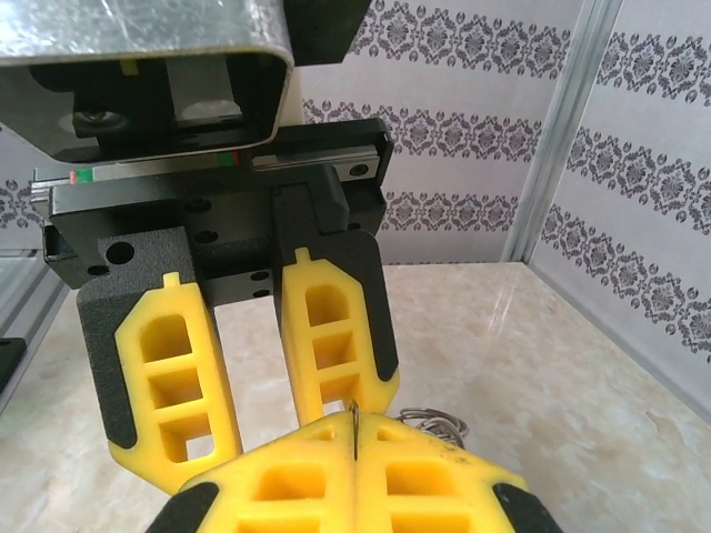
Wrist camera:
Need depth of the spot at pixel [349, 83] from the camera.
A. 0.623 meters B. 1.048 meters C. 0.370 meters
A
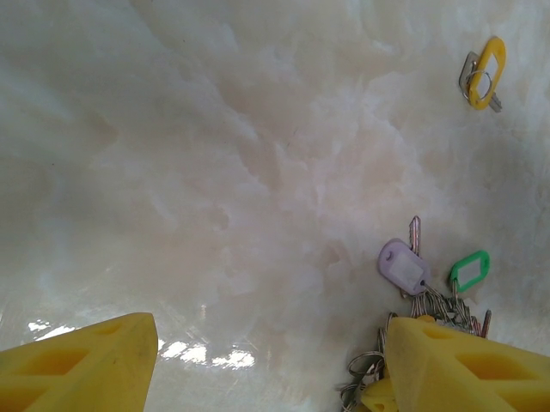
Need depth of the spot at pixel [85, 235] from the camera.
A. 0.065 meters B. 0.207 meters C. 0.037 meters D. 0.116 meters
D
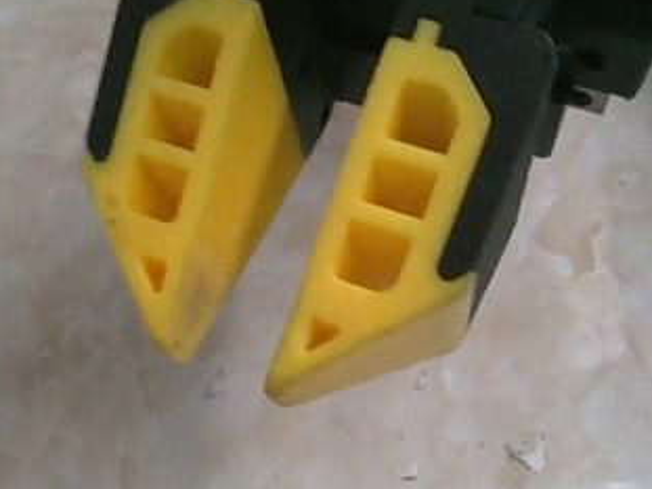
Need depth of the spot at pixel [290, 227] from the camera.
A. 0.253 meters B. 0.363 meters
B
